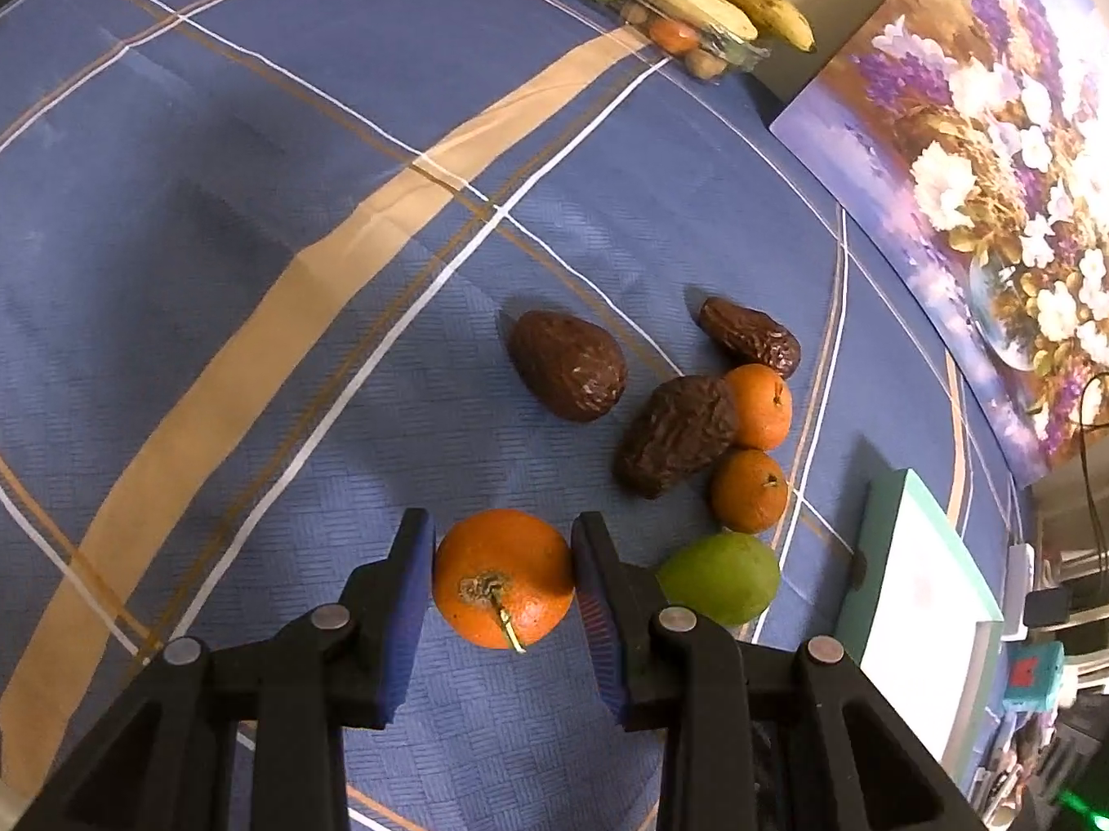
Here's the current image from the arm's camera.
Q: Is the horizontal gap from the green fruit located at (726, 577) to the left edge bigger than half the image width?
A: Yes
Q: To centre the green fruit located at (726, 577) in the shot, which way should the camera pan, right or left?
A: Right
